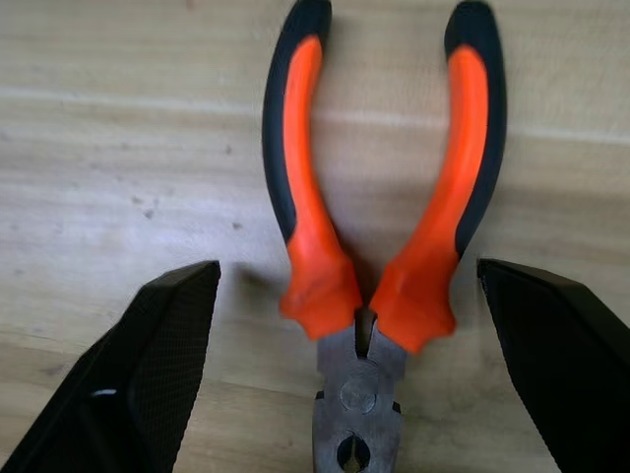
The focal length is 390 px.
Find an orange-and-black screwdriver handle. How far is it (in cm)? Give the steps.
Position in the image: (409, 301)
Opposite edges: (404, 347), (494, 20)
Size in pixels = √((494 − 404)² + (347 − 20)²) = 339 px
Physical size ≈ 8.8 cm
Distance from the camera = focal length × physical size ÷ size in pixels = 390 × 8.8 ÷ 339 = 10.1 cm
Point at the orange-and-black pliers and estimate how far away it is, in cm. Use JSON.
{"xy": [357, 421], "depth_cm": 9.6}
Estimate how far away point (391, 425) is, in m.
0.096
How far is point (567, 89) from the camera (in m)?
0.110
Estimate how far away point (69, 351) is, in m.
0.122
